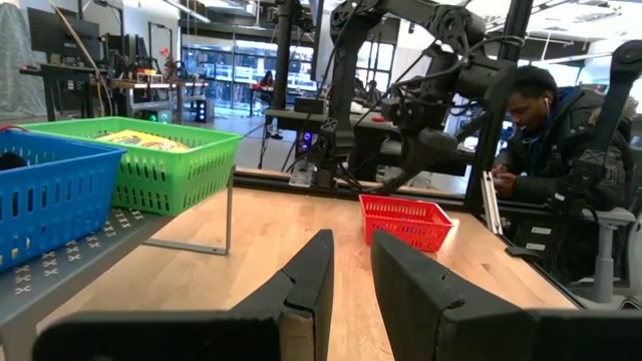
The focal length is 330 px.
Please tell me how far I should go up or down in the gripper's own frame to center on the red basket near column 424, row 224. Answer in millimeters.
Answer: Down 184 mm
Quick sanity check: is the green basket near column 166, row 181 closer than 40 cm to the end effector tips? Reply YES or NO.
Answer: YES
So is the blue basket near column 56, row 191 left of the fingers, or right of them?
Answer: Left
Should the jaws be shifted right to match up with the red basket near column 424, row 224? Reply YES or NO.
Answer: YES
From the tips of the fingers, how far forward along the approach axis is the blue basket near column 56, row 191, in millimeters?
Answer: 72 mm
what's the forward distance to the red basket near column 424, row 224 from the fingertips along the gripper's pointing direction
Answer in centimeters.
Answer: 37.3 cm
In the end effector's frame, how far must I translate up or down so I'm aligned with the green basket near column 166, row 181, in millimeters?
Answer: Down 28 mm
